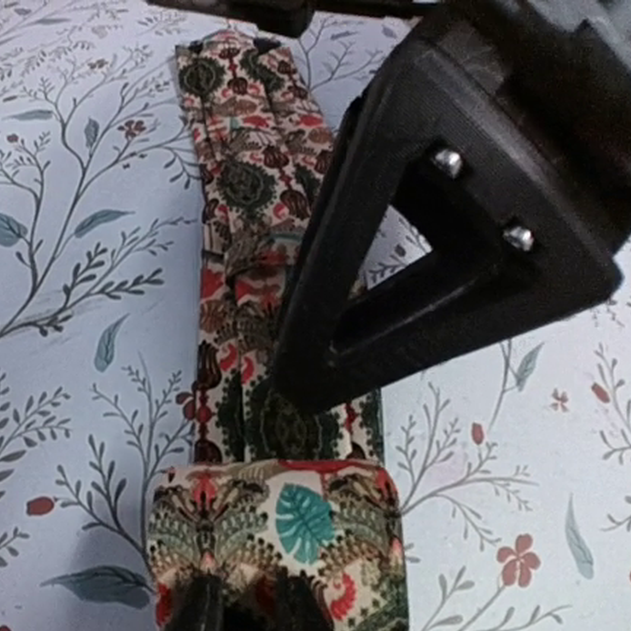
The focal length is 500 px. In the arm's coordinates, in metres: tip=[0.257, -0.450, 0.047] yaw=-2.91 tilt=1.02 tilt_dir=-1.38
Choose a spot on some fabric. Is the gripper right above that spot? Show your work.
Fabric: at (316, 514)
Where the gripper would land: (239, 605)
Offset right in the picture ≈ 0.013 m
Offset up in the picture ≈ 0.016 m
Picture right, in the arm's axes = (cos(yaw), sin(yaw)) = (cos(-2.91), sin(-2.91)) = (-0.973, -0.230)
Picture up, in the arm's axes = (-sin(yaw), cos(yaw)) = (0.230, -0.973)
Move = offset right * picture right + offset up * picture up = 0.013 * (-0.973, -0.230) + 0.016 * (0.230, -0.973) = (-0.009, -0.019) m
New position = tip + move = (0.257, -0.450) + (-0.009, -0.019) = (0.248, -0.469) m
Length of the move = sqrt((-0.009)^2 + (-0.019)^2) = 0.021 m
Lined up (within 0.02 m)? 0.021 >= 0.02, so no
